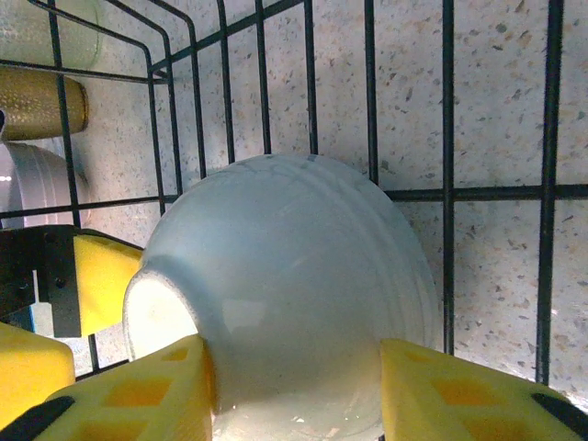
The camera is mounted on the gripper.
> How do the white bowl near 294,276 and the surface at 496,84 compare, which is closer to the camera?
the white bowl near 294,276
> The surface at 357,212: more than 60 millimetres from the lens or not? Answer yes or no.
yes
> i need the depth for the surface at 321,356
Report lengths in millimetres.
about 85 millimetres
> Compute the depth of the surface at 222,373 in camera coordinates. Report lengths in millimetres.
about 85 millimetres
> Range to the surface at 373,220? Report lengths in millimetres.
about 100 millimetres
> Can you tell how far the surface at 190,312 is from the camera? Report lengths in millimetres.
about 88 millimetres
